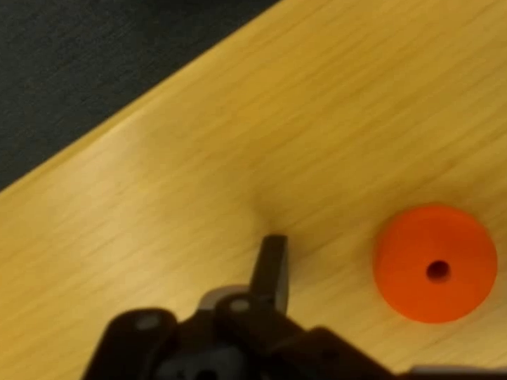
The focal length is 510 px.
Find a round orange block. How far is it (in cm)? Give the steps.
Pixel: (435, 251)
Edges: (373, 263), (496, 263)
Span in pixels = 496 - 373 = 123 px
True span ≈ 3.7 cm
Distance from the camera = focal length × true span / span in pixels = 510 × 3.7 / 123 = 15.3 cm
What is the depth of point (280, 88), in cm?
14.8
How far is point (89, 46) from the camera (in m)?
1.158
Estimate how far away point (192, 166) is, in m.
0.154
